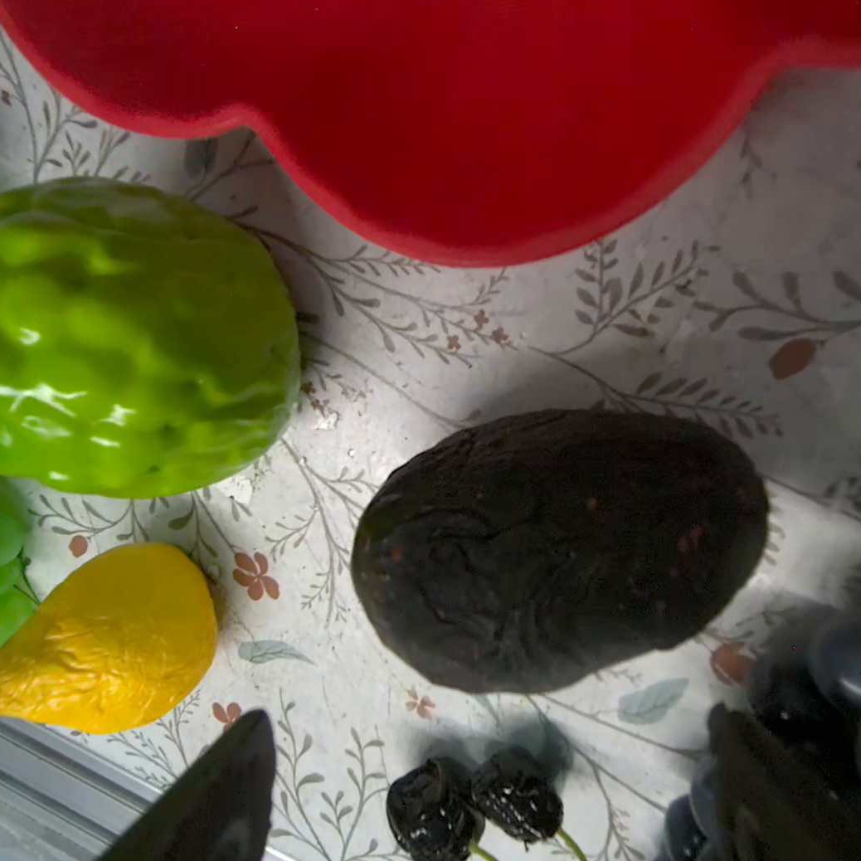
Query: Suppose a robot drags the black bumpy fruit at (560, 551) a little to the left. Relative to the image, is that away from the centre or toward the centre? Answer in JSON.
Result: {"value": "toward the centre"}
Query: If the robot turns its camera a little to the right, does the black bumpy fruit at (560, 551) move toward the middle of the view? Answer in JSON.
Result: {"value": "yes"}
